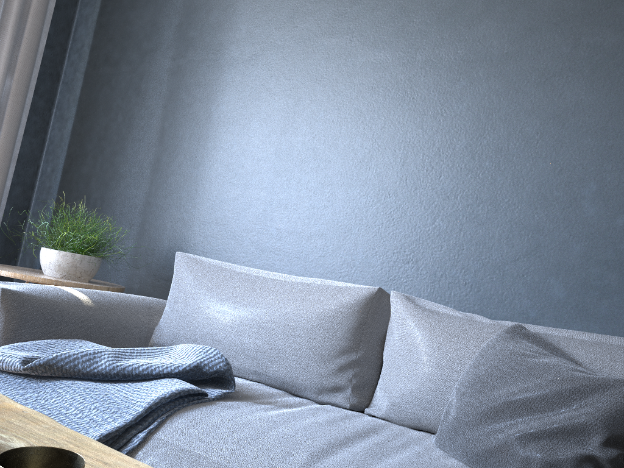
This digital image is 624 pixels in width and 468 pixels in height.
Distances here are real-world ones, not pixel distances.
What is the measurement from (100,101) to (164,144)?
585mm

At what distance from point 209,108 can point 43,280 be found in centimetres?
106

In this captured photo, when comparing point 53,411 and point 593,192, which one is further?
point 593,192

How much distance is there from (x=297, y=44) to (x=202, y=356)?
148 centimetres

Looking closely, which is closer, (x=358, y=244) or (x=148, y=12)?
(x=358, y=244)

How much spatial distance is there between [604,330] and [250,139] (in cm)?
155

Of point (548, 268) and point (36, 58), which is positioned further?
point (36, 58)

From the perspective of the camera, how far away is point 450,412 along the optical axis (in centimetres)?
127

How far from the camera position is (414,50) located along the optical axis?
208 centimetres

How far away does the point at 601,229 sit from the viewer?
1671mm

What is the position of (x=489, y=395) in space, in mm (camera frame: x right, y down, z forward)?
(385, 331, 1174)

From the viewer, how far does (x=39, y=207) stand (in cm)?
300

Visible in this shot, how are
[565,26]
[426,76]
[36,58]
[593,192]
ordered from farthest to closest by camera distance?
1. [36,58]
2. [426,76]
3. [565,26]
4. [593,192]

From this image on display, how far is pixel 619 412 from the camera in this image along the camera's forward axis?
965 millimetres

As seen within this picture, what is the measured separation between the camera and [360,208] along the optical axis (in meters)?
2.07

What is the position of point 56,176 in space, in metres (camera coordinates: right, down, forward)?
(-1.41, -0.37, 2.98)

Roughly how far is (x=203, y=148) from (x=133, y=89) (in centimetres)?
63

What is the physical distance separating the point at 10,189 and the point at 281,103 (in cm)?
164

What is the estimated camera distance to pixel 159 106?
2684 mm

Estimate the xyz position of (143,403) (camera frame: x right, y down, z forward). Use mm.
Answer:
(-391, 374, 1255)

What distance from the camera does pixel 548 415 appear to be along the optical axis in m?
1.06

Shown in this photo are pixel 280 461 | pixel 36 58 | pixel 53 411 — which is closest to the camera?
pixel 280 461

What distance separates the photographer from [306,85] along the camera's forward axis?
2286 millimetres
